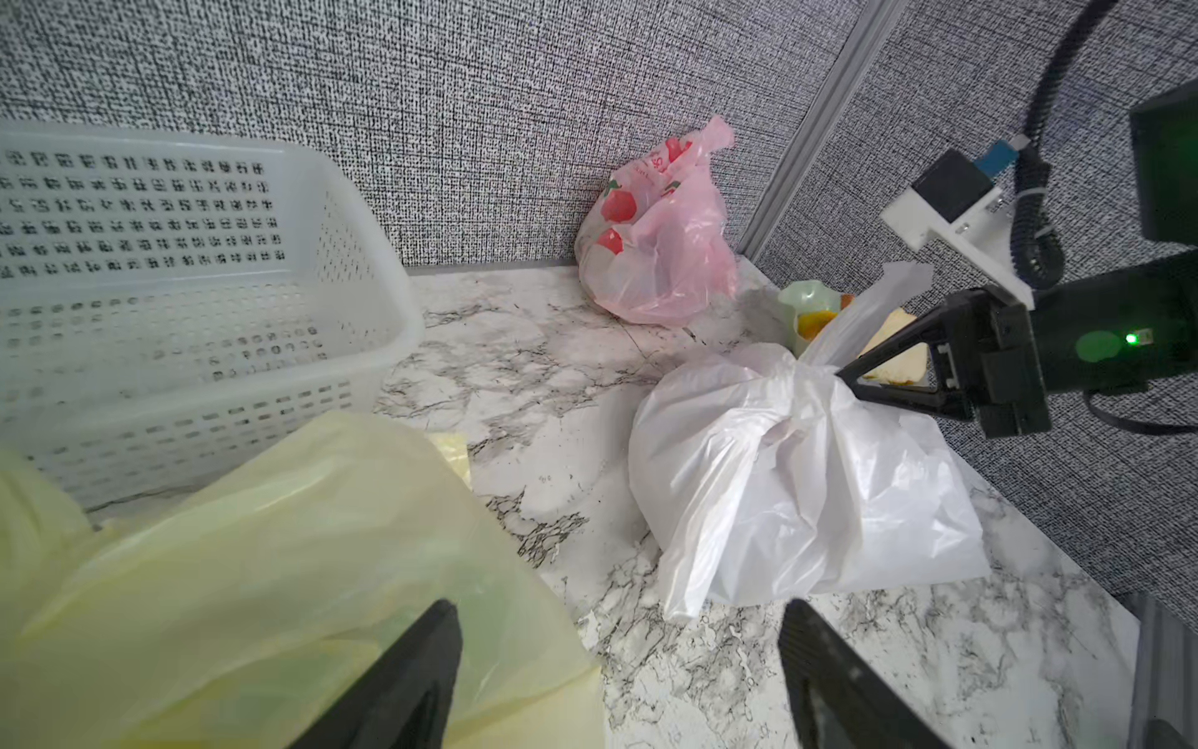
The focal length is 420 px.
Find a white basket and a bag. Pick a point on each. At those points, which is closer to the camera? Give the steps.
White basket: at (209, 310), depth ≈ 34.4 cm
Bag: at (651, 248), depth ≈ 47.9 cm
Compare the depths: 34.4 < 47.9
Closer: white basket
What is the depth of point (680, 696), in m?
0.278
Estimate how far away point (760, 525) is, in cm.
28.2
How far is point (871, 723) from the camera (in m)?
0.062
